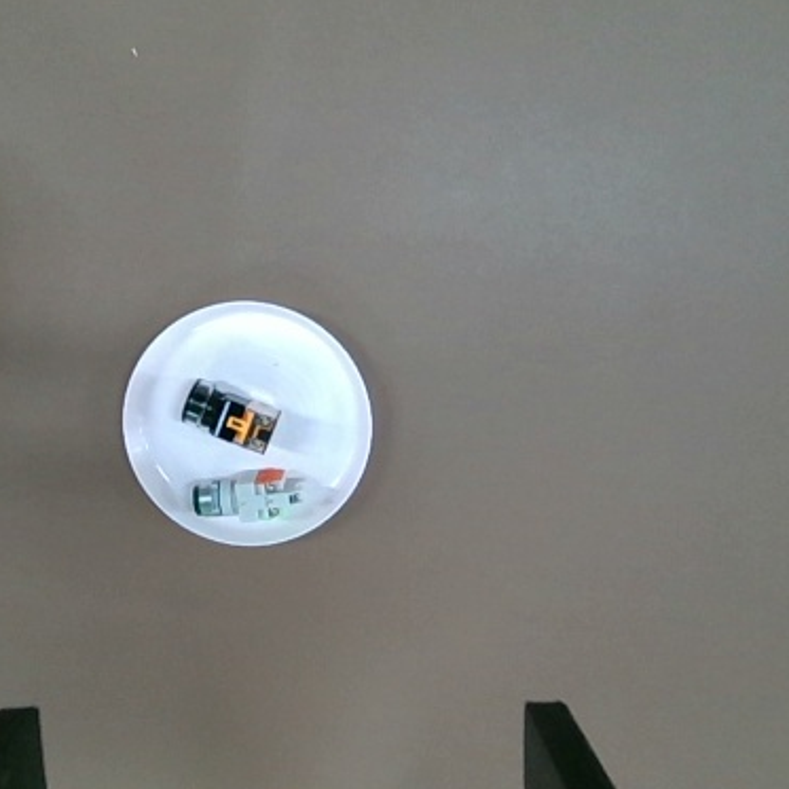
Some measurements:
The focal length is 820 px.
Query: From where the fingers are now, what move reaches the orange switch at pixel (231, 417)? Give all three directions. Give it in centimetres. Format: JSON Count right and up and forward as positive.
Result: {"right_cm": -6.0, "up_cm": 1.4, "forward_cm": 42.5}
